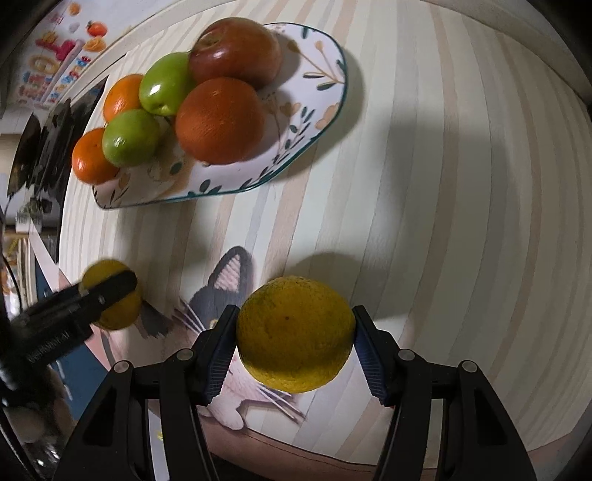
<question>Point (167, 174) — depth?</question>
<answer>~158 mm.</answer>
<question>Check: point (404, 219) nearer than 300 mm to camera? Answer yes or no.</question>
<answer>Yes.</answer>
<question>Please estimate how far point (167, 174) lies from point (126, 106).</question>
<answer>~90 mm.</answer>
